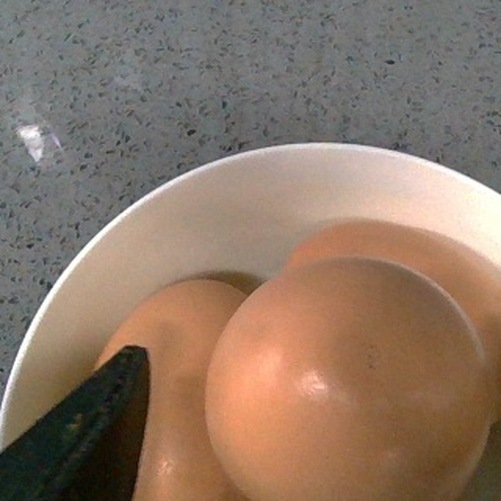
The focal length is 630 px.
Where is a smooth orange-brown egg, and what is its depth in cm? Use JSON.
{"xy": [348, 390], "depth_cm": 7.9}
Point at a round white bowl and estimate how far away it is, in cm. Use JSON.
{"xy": [234, 215], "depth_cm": 13.6}
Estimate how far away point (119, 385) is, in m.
0.086
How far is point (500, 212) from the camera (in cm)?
12.7
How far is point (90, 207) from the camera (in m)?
0.183
